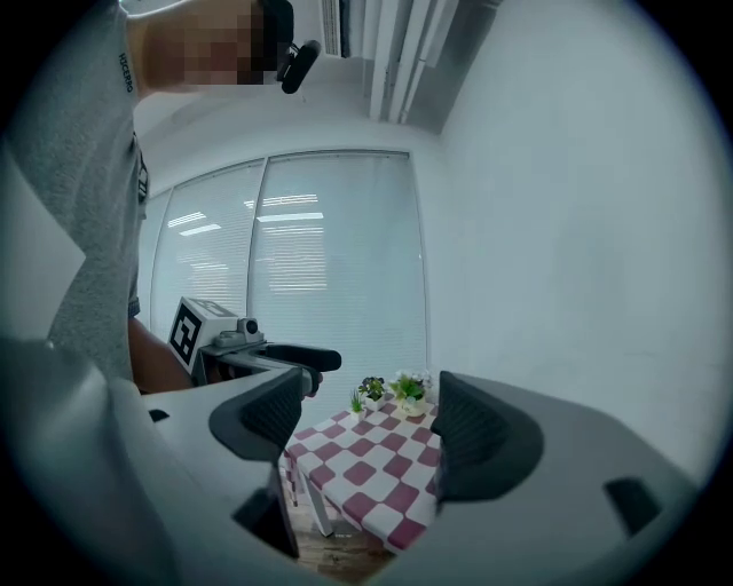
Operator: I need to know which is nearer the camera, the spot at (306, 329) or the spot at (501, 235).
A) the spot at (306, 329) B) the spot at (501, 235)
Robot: B
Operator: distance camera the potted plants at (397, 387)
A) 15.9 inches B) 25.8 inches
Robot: B
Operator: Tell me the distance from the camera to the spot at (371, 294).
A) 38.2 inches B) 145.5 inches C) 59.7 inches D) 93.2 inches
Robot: A
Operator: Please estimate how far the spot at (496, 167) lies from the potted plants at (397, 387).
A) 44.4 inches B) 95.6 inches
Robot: A
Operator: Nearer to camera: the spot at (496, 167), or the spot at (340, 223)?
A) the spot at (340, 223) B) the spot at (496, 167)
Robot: B
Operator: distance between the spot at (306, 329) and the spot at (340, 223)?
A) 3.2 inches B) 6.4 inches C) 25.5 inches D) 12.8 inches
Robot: C
